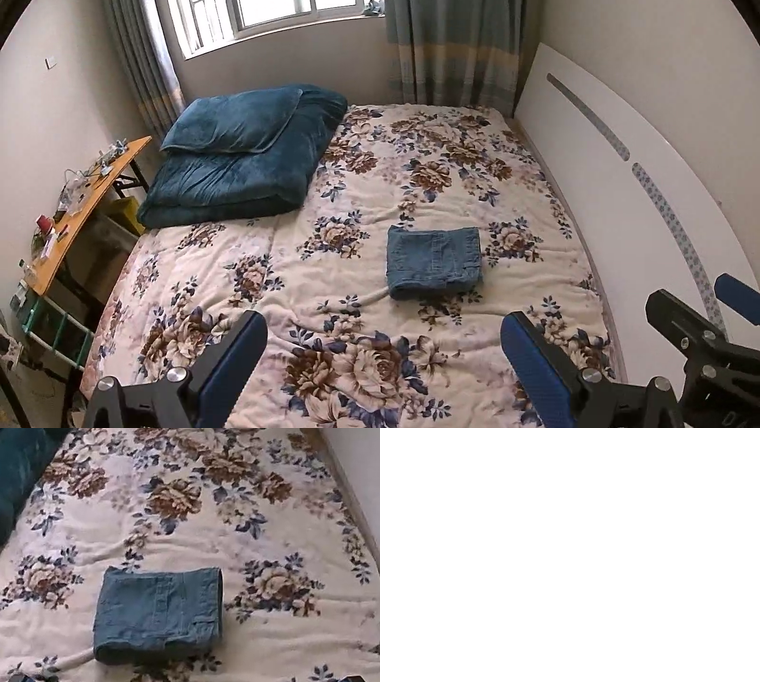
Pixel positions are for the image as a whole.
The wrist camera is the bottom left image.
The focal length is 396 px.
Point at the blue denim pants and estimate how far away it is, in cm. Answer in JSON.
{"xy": [159, 614], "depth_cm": 82.4}
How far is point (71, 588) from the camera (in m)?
0.935
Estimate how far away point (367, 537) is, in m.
1.038
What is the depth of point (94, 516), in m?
1.099
